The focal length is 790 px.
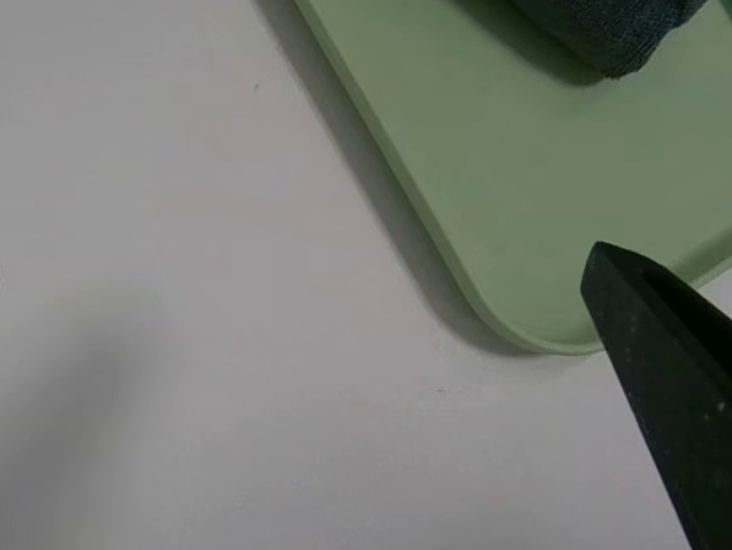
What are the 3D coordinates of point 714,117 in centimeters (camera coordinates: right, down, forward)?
(11.7, -5.4, 29.5)

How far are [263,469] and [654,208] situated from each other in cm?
15.5

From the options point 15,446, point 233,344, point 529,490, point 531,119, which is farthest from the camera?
point 531,119

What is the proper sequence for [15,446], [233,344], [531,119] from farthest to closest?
1. [531,119]
2. [233,344]
3. [15,446]

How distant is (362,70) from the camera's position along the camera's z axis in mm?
250

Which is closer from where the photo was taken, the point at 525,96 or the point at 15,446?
the point at 15,446

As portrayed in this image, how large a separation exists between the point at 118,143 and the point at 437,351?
4.40 inches

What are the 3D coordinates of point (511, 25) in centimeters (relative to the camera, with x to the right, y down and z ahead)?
(4.7, -8.2, 27.5)

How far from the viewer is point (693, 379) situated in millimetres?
102

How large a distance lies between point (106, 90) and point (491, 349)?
0.453 ft

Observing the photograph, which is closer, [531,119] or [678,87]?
[531,119]

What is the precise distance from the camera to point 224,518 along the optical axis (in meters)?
0.208

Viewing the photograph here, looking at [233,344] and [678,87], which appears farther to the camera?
[678,87]

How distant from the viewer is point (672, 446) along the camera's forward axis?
10.7 centimetres

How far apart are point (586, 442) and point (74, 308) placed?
0.157 meters

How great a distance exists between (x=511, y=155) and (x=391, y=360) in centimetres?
7.8

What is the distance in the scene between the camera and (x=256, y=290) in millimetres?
225

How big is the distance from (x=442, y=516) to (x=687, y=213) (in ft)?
0.434

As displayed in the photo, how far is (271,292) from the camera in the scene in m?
0.227

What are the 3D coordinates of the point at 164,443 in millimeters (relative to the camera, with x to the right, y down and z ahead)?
(-54, 45, 207)

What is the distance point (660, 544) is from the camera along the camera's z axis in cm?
25.3

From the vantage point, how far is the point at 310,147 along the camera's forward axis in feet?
0.792

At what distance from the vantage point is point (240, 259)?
226 millimetres
